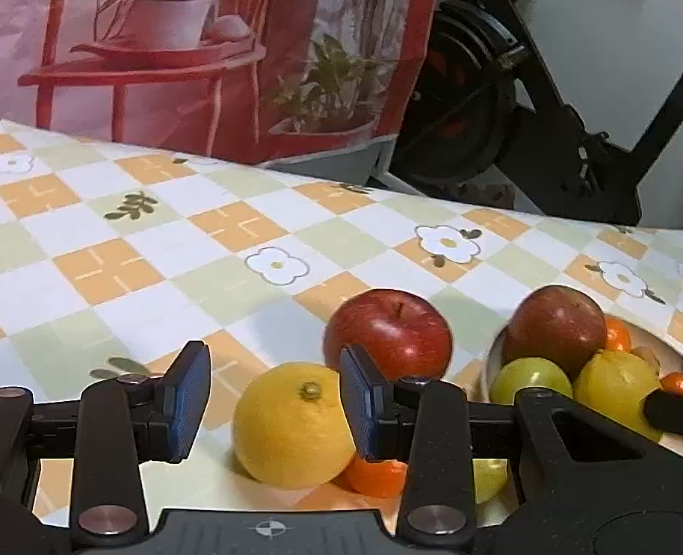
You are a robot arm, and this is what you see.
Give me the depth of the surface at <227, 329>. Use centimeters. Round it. about 32 centimeters
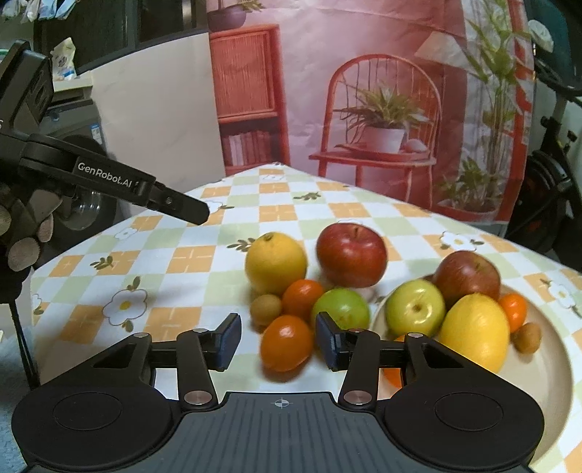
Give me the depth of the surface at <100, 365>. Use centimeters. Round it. about 6 centimeters
